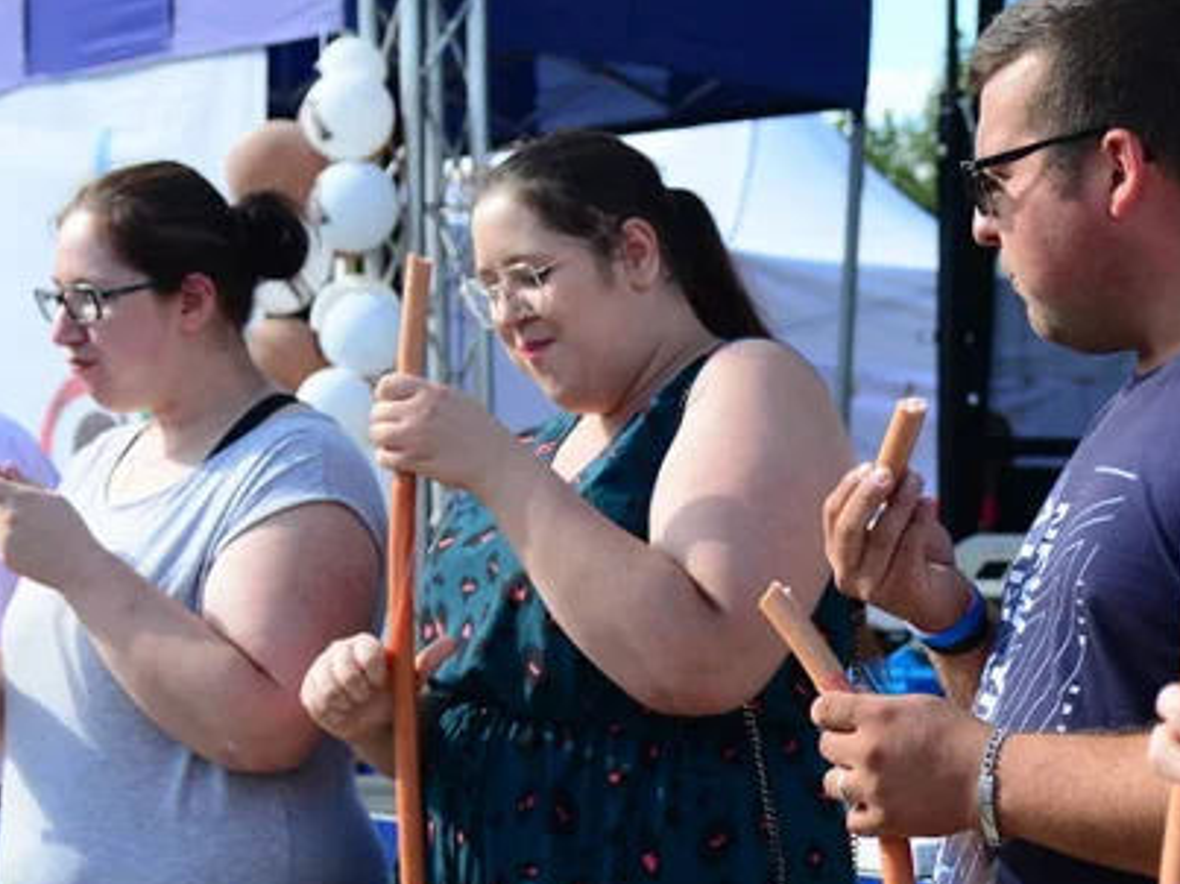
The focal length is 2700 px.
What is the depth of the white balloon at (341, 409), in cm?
725.8
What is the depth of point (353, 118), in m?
7.656
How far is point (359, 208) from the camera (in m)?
7.688
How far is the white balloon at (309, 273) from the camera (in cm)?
824.6
